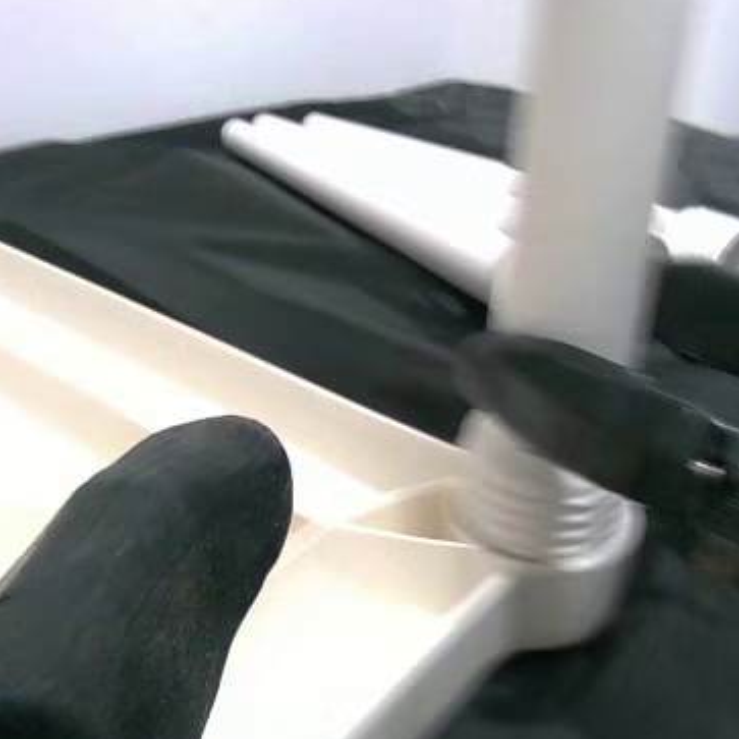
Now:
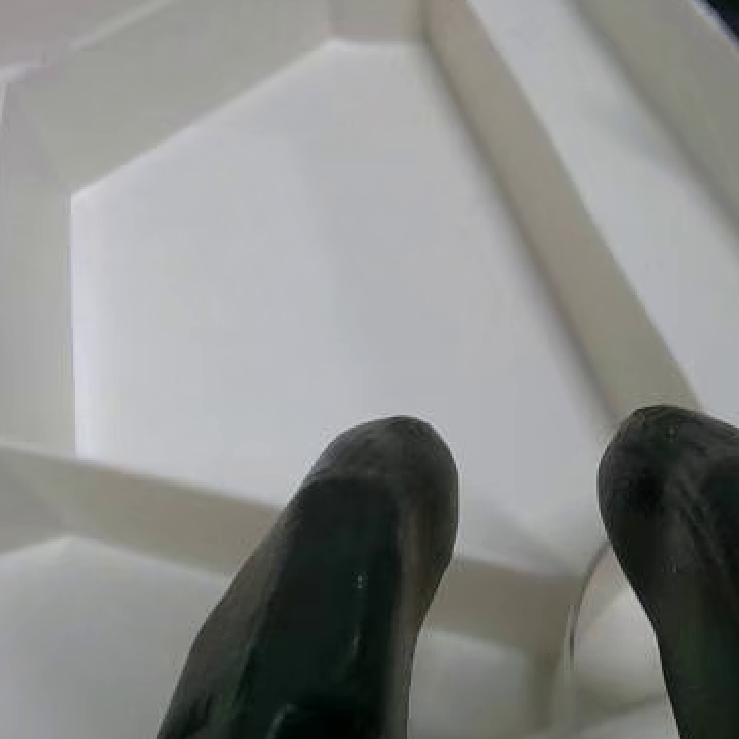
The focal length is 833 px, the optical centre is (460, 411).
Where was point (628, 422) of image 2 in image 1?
on the gripper
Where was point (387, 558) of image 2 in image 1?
on the gripper
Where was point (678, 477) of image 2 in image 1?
on the gripper
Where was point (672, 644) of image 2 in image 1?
on the gripper
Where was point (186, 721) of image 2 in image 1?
on the gripper
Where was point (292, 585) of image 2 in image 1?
on the gripper
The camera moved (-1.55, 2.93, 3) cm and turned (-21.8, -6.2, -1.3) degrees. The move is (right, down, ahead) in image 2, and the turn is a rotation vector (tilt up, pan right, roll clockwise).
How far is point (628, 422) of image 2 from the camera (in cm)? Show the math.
In image 1: it moves with the camera, so can't triangulate
Estimated depth ≈ 9.8 cm
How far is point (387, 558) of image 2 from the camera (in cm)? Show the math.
In image 1: it moves with the camera, so can't triangulate
Estimated depth ≈ 6.8 cm
